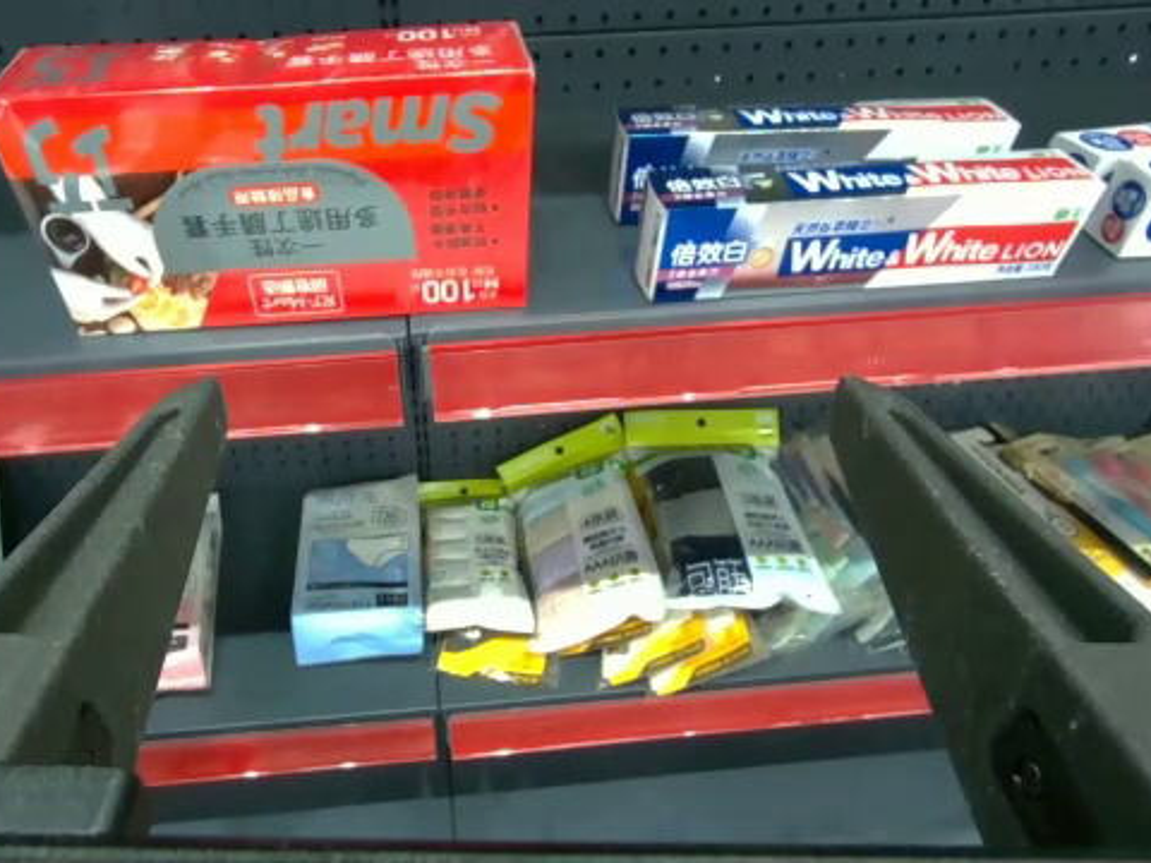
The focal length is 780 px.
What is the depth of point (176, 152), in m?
0.342
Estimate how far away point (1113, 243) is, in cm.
45.5
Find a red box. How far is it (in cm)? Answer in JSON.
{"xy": [262, 178], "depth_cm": 35.3}
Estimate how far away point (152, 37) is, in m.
0.571
